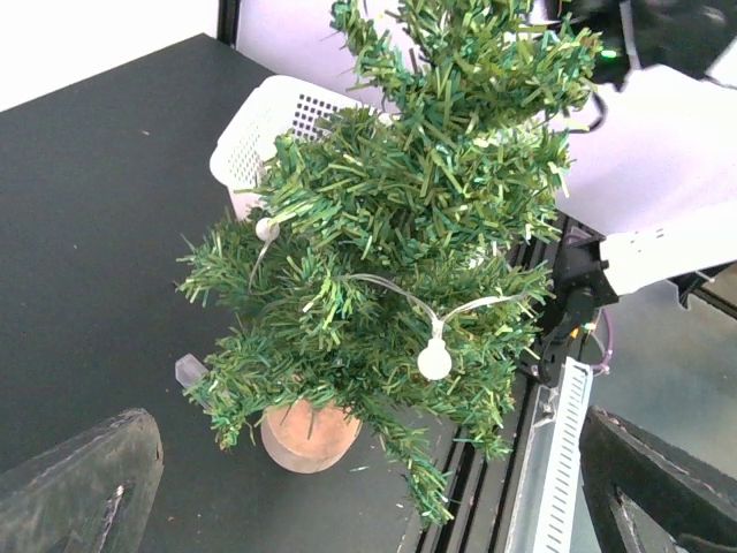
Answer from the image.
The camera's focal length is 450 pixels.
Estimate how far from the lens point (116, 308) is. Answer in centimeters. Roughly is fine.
48 centimeters
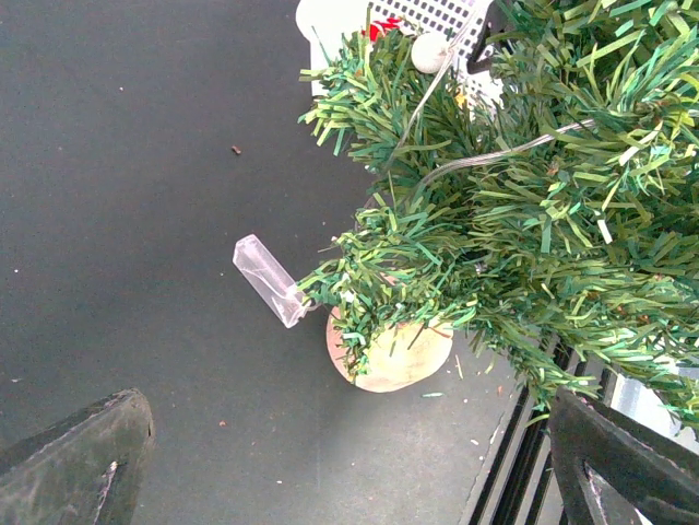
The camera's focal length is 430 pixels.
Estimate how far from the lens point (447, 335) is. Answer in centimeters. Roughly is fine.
34 centimeters
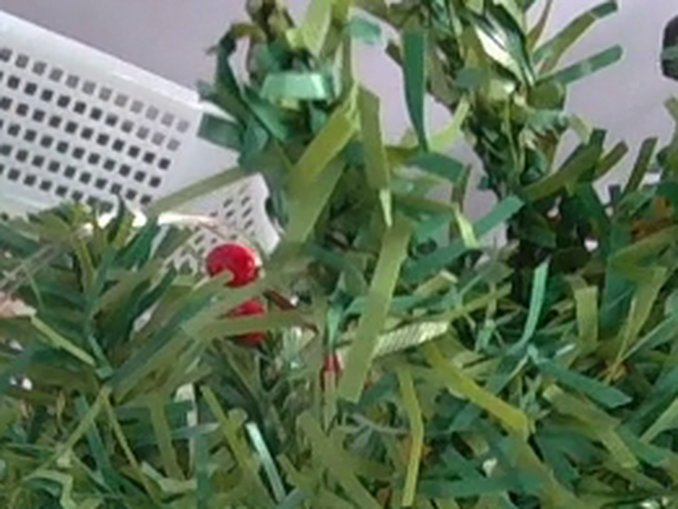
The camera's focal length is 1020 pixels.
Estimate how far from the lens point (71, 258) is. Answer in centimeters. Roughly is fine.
17 centimeters
